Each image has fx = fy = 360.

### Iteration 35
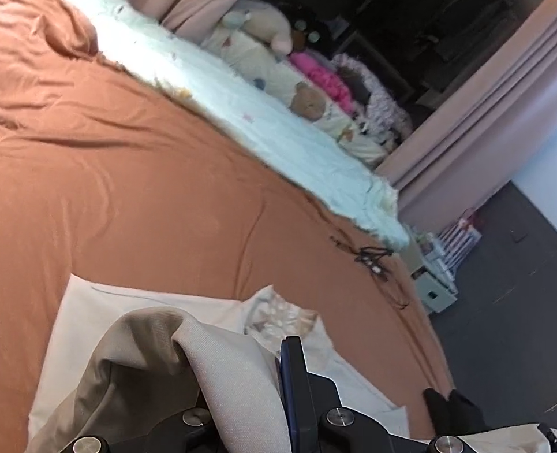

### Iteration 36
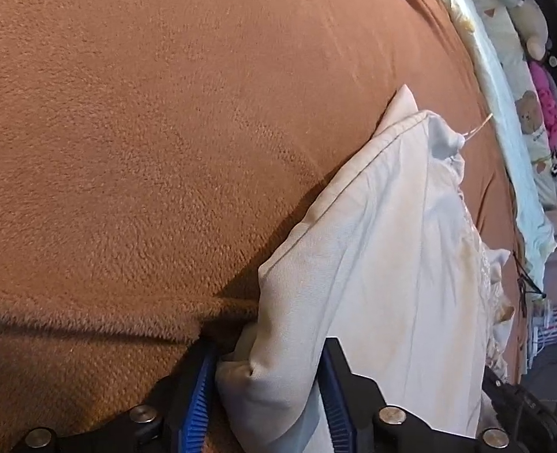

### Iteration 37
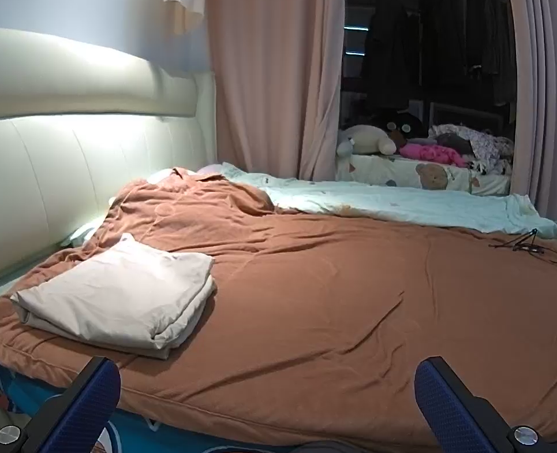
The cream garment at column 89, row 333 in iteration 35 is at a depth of 288 millimeters.
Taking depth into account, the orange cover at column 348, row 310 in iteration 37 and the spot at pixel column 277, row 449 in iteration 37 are 300 millimeters apart.
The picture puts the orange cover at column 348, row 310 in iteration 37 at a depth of 578 millimeters.
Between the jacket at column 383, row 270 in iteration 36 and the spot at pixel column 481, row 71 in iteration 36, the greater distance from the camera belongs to the spot at pixel column 481, row 71 in iteration 36.
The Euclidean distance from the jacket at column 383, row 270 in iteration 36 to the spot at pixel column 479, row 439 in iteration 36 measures 100 millimeters.
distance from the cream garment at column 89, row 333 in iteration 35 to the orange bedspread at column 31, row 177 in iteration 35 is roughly 223 millimeters
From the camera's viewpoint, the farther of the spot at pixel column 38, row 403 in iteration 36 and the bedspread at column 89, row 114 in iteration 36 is the bedspread at column 89, row 114 in iteration 36.
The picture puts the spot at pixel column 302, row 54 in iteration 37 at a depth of 1659 millimeters.
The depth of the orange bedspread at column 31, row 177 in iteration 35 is 364 millimeters.
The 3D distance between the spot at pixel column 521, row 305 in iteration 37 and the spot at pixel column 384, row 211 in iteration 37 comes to 634 millimeters.
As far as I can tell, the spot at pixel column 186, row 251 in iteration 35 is 486 millimeters from the camera.
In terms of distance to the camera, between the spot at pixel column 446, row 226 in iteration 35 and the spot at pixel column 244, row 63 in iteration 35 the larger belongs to the spot at pixel column 446, row 226 in iteration 35.
